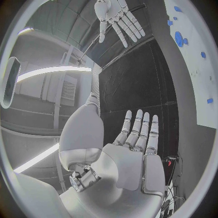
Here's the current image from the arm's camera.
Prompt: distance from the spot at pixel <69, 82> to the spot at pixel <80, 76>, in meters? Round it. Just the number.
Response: 0.5

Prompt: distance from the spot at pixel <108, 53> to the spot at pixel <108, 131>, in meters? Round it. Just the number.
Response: 1.3

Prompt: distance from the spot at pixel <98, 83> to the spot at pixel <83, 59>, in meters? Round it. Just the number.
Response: 1.4

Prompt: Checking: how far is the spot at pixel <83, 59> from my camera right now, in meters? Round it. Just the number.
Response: 2.1

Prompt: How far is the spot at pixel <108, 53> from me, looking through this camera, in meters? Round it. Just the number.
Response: 1.1

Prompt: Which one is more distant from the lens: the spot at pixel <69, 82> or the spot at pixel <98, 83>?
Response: spot at pixel <69, 82>

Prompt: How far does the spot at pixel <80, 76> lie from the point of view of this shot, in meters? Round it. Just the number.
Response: 2.2

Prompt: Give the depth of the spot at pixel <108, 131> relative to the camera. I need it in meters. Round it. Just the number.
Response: 1.3

